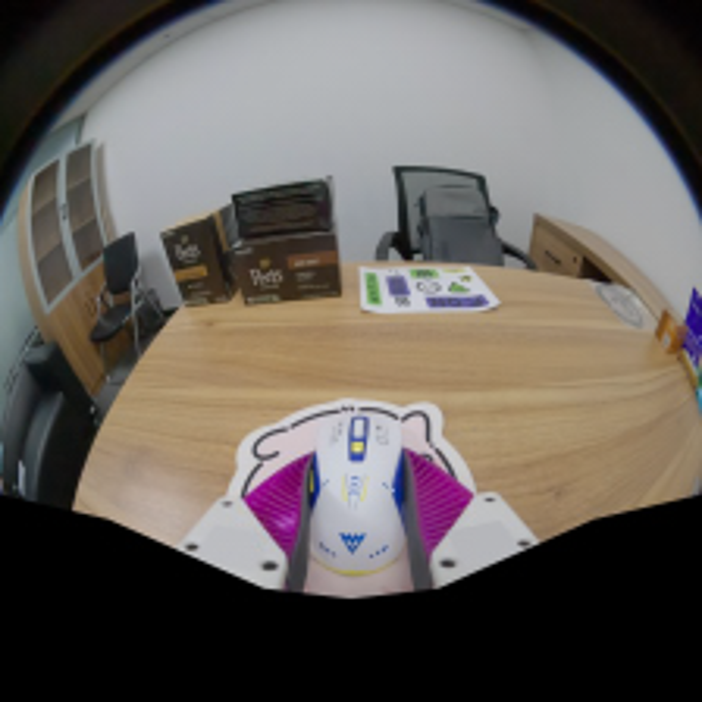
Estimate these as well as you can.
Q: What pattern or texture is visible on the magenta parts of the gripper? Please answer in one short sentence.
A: The magenta parts have a pattern of parallel ridges.
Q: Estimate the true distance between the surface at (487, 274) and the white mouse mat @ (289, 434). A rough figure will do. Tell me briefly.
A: approx 0.42 m
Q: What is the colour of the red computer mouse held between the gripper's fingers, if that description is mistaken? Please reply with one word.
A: White
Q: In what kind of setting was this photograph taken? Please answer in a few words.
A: An office room
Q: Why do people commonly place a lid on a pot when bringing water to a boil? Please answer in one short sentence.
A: A lid traps heat, so the water boils sooner.
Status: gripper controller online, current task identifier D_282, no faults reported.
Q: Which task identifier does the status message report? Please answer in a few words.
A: Task identifier D_282
